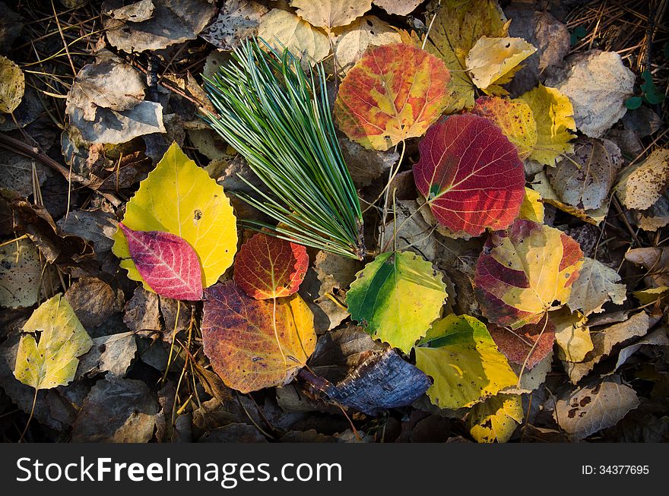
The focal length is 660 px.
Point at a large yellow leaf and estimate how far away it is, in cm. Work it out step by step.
Pixel: (183, 214)
Endpoints: (145, 179), (232, 261)
Size in the image = √((232 − 145)² + (261 − 179)²) = 120 px
True size ≈ 5.6 cm
Depth = focal length × true size / size in the image = 660 × 5.6 / 120 = 30.8 cm
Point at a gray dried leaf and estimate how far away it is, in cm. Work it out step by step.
Pixel: (594, 407)
Endpoints: (557, 422), (633, 390)
Size in the image = √((633 − 557)² + (422 − 390)²) = 82 px
True size ≈ 4.2 cm
Depth = focal length × true size / size in the image = 660 × 4.2 / 82 = 33.8 cm
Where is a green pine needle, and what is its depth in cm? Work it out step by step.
Pixel: (287, 147)
Endpoints: (240, 47), (344, 255)
Size in the image = √((344 − 240)² + (255 − 47)²) = 233 px
True size ≈ 10.9 cm
Depth = focal length × true size / size in the image = 660 × 10.9 / 233 = 30.9 cm
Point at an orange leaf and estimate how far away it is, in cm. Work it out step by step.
Pixel: (392, 95)
Endpoints: (340, 128), (442, 63)
Size in the image = √((442 − 340)² + (128 − 63)²) = 121 px
True size ≈ 5.8 cm
Depth = focal length × true size / size in the image = 660 × 5.8 / 121 = 31.6 cm
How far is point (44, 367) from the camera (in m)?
0.310
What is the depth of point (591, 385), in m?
0.341
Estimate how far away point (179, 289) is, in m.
0.312
